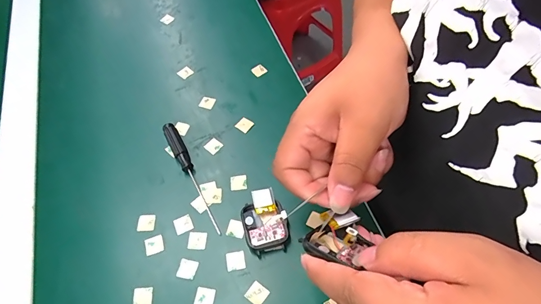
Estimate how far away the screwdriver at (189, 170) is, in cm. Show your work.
Opposite edges: (165, 123), (220, 235)
Actual span parallel to the image plane ~ 12.2 cm
Span in pixels = sqrt((220 - 165)**2 + (235 - 123)**2) = 125 px
Focal length ~ 350 px
Depth = focal length * actual span / span in pixels = 350 * 12.2 / 125 = 34.2 cm
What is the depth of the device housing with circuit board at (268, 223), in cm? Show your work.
Opposite edges: (256, 189), (271, 251)
Actual span parallel to the image plane ~ 5.6 cm
Span in pixels = sqrt((271 - 256)**2 + (251 - 189)**2) = 64 px
Depth = focal length * actual span / span in pixels = 350 * 5.6 / 64 = 30.6 cm
